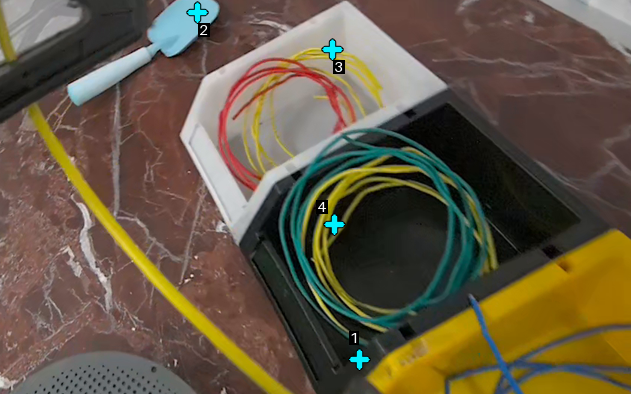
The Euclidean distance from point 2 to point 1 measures 0.405 metres.
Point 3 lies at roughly 0.459 metres from the camera.
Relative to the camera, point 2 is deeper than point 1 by 0.240 metres.
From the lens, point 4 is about 0.420 metres away.
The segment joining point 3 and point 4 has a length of 0.146 metres.
